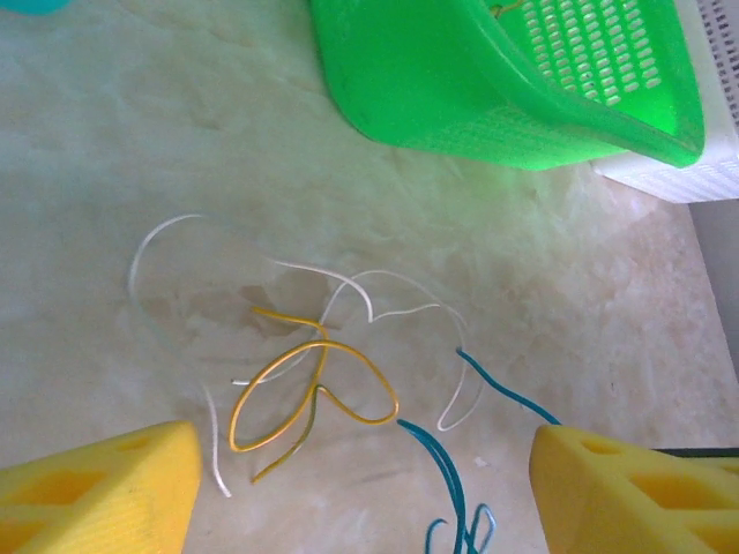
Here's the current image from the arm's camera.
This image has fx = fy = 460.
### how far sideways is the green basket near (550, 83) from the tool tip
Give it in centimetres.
right 6.1 cm

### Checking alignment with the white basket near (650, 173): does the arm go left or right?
right

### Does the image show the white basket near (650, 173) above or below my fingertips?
above

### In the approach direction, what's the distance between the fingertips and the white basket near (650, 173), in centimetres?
30.9 cm

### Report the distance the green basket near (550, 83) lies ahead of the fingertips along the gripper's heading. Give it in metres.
0.094 m

